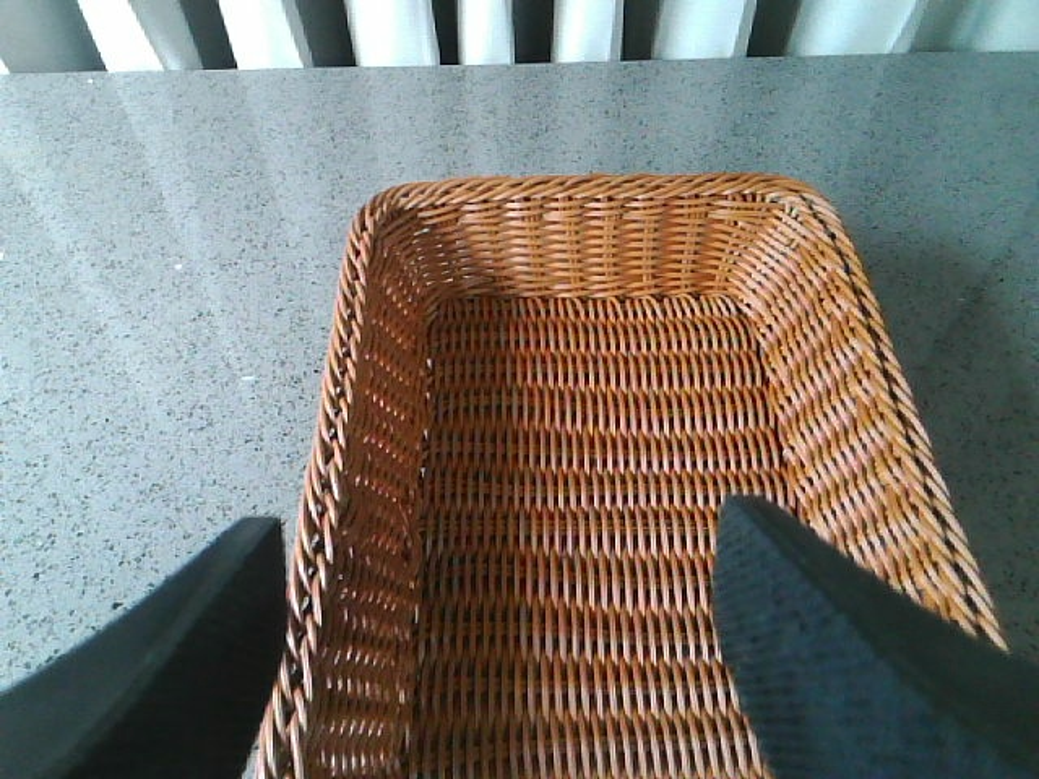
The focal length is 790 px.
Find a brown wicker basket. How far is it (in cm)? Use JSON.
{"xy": [572, 361], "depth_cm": 41.2}
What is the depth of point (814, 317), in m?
0.381
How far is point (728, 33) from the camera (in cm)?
58.9
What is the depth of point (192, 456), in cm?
39.1
